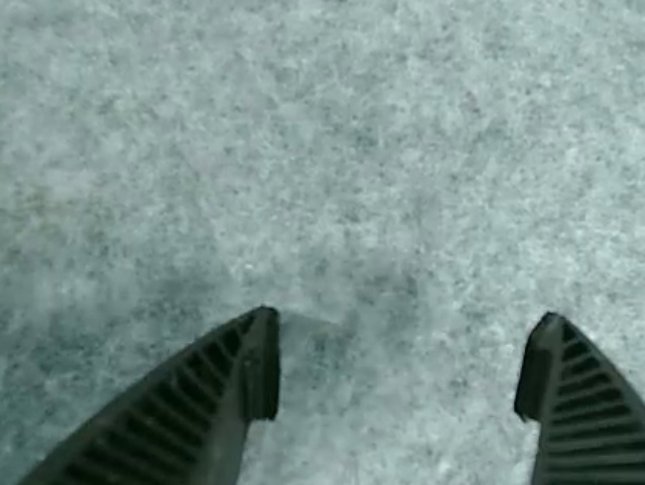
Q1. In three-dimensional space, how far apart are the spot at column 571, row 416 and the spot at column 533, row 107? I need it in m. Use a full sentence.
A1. The segment joining the spot at column 571, row 416 and the spot at column 533, row 107 has a length of 0.081 m.

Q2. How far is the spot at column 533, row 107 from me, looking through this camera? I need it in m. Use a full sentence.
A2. Along the camera's viewing axis, the spot at column 533, row 107 is 0.159 m out.

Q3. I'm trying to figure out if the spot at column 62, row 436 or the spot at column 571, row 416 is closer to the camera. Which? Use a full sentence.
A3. Of the spot at column 571, row 416 and the spot at column 62, row 436, the one nearer the lens is the spot at column 571, row 416.

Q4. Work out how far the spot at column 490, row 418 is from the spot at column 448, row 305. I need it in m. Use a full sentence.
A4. From the spot at column 490, row 418 to the spot at column 448, row 305 it is 0.024 m.

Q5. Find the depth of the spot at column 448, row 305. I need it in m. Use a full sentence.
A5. The spot at column 448, row 305 lies at roughly 0.147 m from the camera.

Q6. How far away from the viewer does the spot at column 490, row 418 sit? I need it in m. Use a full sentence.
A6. The range from the camera to the spot at column 490, row 418 is 0.145 m.

